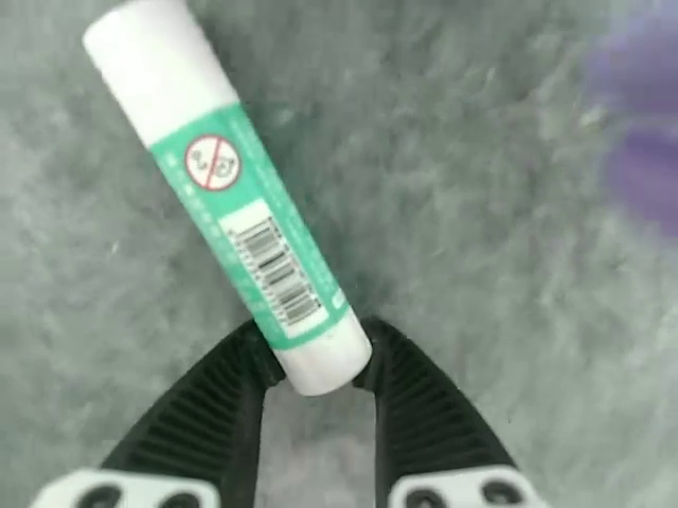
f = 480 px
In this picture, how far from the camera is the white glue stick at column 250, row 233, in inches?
Somewhere near 3 in.

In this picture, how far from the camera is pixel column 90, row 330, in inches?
Somewhere near 5 in.

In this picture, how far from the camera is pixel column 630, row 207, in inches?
Somewhere near 4 in.

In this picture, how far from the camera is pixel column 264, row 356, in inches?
Somewhere near 4 in.

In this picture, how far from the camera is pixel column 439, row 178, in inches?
Somewhere near 4 in.

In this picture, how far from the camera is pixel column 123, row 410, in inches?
Somewhere near 5 in.

